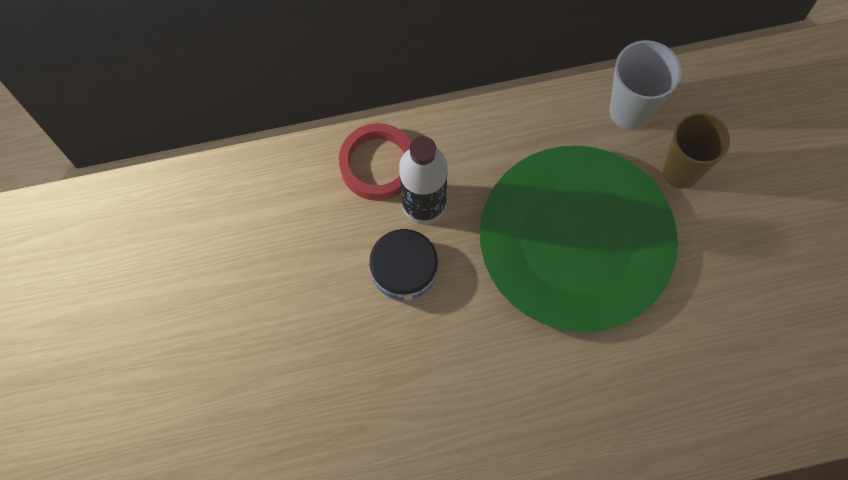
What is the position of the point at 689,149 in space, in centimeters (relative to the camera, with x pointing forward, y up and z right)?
(125.1, 11.7, 34.2)

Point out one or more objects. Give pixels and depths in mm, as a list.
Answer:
- cup [697,145]: 1236 mm
- plate [578,238]: 1233 mm

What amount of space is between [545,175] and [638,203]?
0.124m

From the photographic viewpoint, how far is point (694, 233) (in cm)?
123.8

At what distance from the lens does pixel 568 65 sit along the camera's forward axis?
207.1 centimetres

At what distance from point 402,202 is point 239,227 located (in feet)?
0.698

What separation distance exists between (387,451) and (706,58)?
2.224ft

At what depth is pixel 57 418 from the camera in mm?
1168

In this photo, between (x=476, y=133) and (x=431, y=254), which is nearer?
(x=431, y=254)

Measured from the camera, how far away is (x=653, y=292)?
3.930ft

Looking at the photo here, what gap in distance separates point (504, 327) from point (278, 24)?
770 millimetres

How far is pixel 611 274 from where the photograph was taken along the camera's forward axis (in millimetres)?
1217

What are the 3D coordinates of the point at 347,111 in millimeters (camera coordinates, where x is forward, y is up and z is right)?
(2044, 271, -161)

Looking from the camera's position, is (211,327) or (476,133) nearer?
(211,327)

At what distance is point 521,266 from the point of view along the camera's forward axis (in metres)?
1.218

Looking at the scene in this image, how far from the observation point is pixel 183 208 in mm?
1255

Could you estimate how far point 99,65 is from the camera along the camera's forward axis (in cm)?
168.2

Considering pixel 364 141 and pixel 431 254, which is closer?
pixel 431 254
